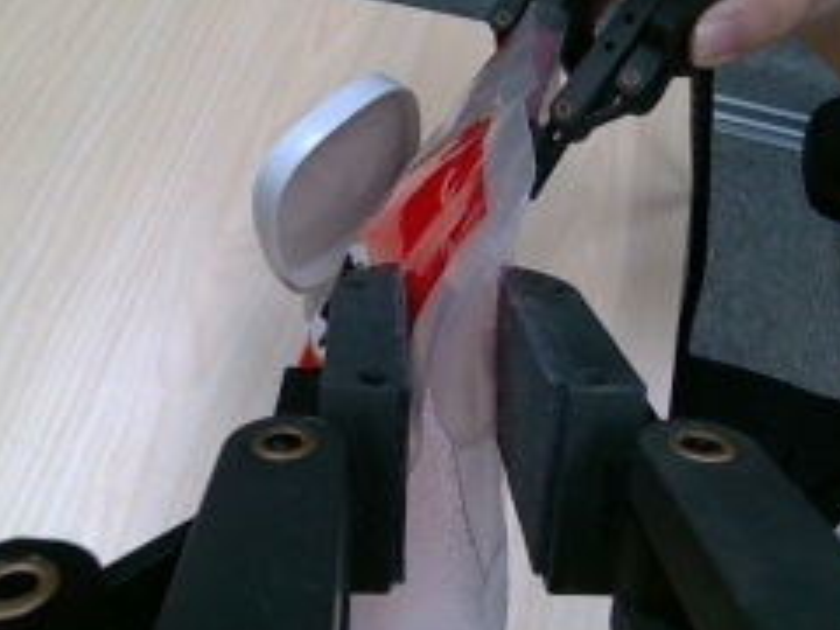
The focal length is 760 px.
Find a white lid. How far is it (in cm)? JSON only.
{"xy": [334, 166], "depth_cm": 25.8}
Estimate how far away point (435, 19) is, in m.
0.519
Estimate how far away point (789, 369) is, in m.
1.061
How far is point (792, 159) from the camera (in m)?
1.244
